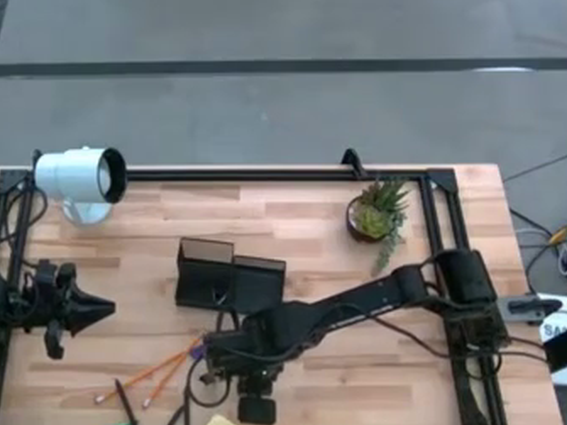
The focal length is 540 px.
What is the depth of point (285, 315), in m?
0.760
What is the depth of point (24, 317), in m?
0.847
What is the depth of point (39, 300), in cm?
83.3
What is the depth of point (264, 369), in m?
0.853
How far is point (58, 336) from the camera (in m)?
0.792
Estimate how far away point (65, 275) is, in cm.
90.9
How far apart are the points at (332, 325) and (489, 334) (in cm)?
33.0
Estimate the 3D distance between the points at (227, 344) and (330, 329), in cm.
15.0
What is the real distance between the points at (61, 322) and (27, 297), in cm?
8.8
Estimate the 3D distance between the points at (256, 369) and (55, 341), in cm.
31.5
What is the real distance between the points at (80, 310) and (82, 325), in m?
0.031
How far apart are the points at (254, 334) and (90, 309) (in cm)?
27.1
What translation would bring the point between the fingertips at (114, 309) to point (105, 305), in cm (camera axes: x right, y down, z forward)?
-1.4, -0.6, -0.2
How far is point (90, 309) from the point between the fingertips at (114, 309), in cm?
4.1
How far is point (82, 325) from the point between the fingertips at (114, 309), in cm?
5.8
